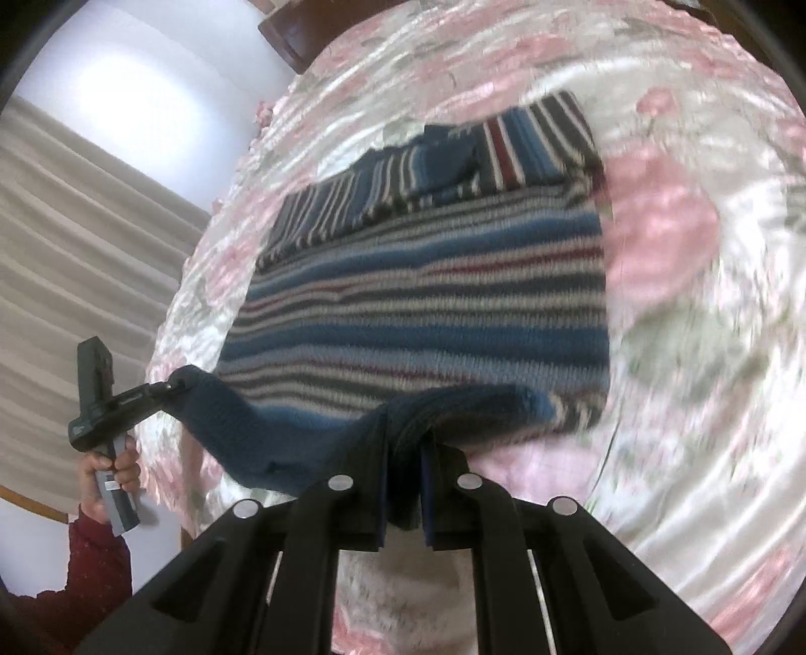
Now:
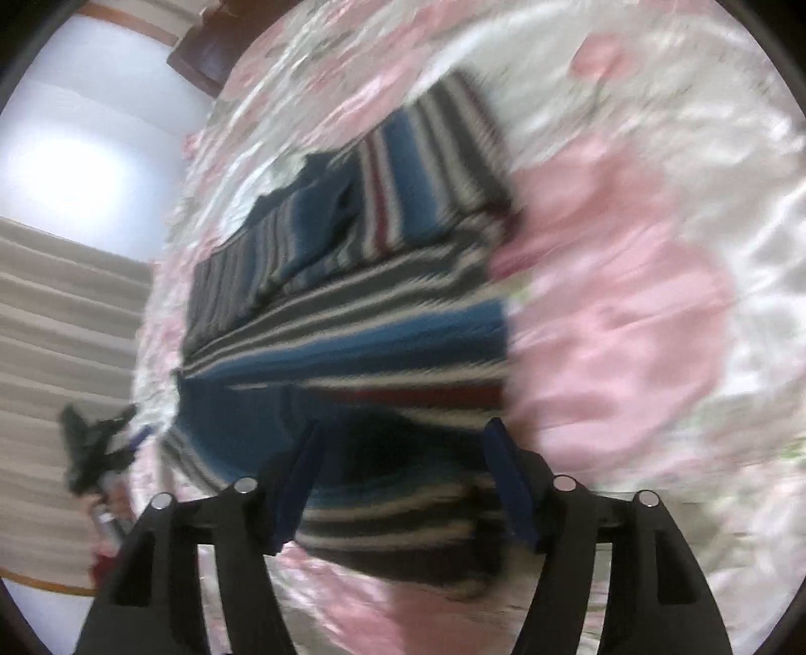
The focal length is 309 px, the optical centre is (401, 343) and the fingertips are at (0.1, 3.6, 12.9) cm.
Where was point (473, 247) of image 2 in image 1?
[580, 185]
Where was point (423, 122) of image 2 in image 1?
[536, 117]
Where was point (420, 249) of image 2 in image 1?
[539, 185]
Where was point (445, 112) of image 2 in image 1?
[552, 114]
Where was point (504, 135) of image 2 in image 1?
[593, 136]
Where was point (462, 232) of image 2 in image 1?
[571, 177]
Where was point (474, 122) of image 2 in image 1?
[576, 122]
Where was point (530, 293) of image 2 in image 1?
[611, 212]
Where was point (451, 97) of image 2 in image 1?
[559, 106]
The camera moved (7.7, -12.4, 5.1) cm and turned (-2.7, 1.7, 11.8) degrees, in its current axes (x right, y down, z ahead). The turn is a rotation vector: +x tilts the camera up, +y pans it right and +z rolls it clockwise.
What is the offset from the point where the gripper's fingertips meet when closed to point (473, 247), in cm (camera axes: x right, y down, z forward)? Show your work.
Match in image 1: (580, 185)
Lens distortion: too large to triangulate
Depth ~ 15.4 cm
Right of the camera ~ 3.8 cm
Down from the camera ~ -5.0 cm
From the fingertips = (right, down, depth) - fingertips = (3.8, -5.0, 15.4) - (0.1, 3.6, 12.9) = (3.7, -8.6, 2.5) cm
Between the fingers? no
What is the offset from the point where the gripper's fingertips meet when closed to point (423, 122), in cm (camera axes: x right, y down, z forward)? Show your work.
Match in image 1: (536, 117)
Lens distortion: too large to triangulate
Depth ~ 20.6 cm
Right of the camera ~ 1.8 cm
Down from the camera ~ -18.2 cm
From the fingertips = (right, down, depth) - fingertips = (1.8, -18.2, 20.6) - (0.1, 3.6, 12.9) = (1.7, -21.8, 7.7) cm
Between the fingers? no
